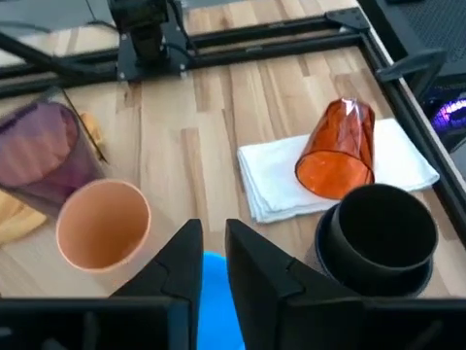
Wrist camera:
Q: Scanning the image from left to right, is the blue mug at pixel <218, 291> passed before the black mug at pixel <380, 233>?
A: yes
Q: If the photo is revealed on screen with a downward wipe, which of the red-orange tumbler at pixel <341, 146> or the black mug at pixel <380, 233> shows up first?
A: the red-orange tumbler
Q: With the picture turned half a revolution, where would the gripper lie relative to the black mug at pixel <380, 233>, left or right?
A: right
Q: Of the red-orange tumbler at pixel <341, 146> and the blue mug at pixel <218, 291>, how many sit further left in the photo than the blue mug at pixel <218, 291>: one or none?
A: none
